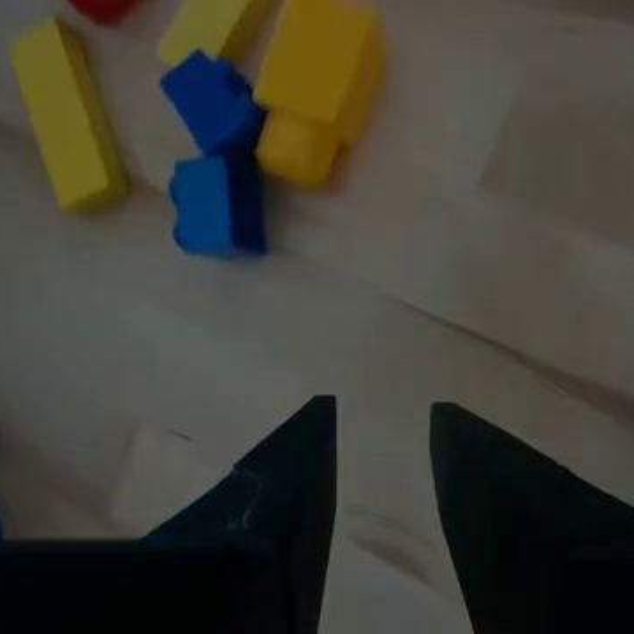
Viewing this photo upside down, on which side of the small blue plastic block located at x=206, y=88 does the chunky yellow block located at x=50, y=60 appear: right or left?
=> Right.
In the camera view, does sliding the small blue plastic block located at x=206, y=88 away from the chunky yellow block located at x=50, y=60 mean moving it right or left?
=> Right.
